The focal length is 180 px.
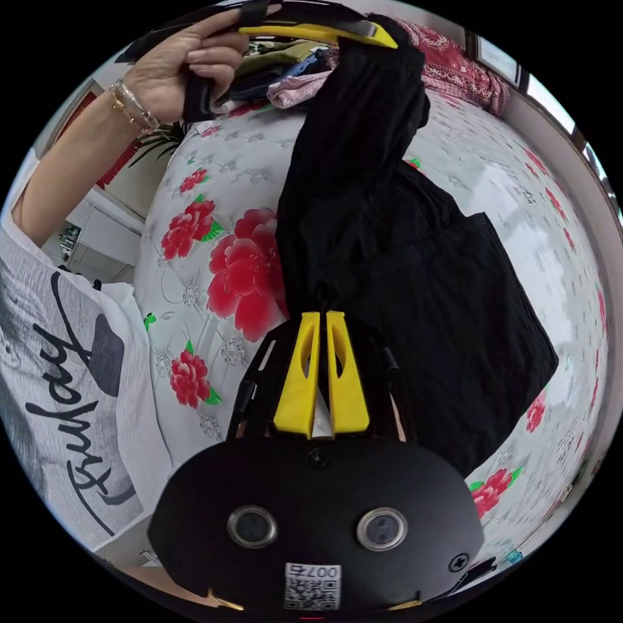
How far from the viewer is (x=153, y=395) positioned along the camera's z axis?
0.235 m

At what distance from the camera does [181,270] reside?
0.269 m

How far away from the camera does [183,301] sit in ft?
0.832

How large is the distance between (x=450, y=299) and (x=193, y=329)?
1.180 ft

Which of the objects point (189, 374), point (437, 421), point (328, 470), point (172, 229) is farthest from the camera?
point (172, 229)

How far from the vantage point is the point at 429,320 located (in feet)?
0.639

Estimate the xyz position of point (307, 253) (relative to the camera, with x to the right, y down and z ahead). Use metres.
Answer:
(-0.002, -0.070, 0.192)

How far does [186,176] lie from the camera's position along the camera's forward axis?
0.347 meters

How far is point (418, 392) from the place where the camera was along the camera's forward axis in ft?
0.579

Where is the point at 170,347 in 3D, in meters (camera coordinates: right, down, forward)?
(-0.225, 0.048, 0.243)

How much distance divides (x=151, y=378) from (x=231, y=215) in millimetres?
319

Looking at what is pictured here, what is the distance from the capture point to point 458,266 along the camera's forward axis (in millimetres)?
199

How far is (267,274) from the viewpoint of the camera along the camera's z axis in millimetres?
233

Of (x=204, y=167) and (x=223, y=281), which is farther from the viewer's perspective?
(x=204, y=167)

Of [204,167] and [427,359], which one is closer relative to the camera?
[427,359]

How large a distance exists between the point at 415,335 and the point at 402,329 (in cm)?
1.8

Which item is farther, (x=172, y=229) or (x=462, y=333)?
(x=172, y=229)

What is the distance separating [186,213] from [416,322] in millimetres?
465

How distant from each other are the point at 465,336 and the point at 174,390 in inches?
16.73

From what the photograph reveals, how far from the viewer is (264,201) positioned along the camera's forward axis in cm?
26.4

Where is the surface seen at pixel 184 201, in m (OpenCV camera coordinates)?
(-0.291, -0.270, 0.315)

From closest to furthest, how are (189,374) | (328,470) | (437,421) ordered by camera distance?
(328,470)
(437,421)
(189,374)

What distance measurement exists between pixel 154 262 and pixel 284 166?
32.9 centimetres
